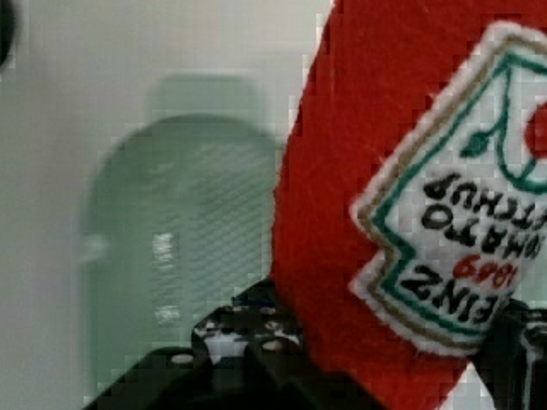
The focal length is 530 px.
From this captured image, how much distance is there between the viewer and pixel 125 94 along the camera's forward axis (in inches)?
14.84

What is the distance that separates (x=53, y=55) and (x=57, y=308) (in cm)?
17.9

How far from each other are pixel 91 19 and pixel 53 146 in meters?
0.095

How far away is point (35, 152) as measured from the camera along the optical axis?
0.367 m

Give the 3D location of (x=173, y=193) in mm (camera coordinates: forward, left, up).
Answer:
(377, 72, 8)

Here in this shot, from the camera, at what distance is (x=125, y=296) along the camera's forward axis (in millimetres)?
370

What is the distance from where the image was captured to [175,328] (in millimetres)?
369

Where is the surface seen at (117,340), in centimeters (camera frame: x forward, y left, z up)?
(36.9, 10.9, -9.5)

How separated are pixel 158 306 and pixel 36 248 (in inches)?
3.70

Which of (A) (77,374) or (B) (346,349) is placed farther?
(A) (77,374)

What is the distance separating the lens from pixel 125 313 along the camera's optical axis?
37.0 cm

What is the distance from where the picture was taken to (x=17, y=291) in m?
0.366

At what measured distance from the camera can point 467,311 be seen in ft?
0.401

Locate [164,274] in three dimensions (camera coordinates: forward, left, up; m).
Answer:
(0.372, 0.077, -0.049)

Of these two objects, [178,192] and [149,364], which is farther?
[178,192]

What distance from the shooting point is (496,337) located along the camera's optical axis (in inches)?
5.21

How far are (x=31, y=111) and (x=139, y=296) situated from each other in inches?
5.94

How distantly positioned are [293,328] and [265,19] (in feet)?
1.068

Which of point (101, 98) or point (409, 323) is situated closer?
point (409, 323)

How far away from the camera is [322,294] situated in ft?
0.403

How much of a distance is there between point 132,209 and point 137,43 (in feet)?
0.394
